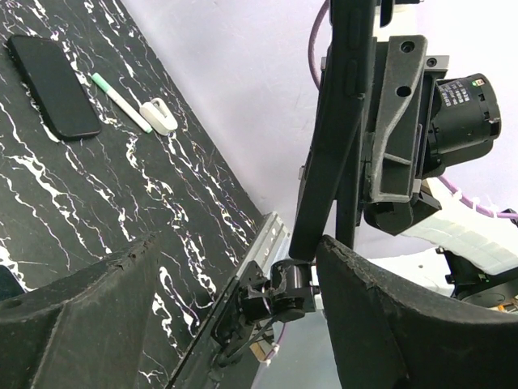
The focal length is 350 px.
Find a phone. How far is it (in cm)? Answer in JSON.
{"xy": [49, 77], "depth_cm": 47.0}
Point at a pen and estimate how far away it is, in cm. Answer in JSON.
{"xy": [104, 85], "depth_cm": 55.3}
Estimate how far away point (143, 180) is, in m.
0.550
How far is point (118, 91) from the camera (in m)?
0.585
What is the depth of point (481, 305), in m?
0.462
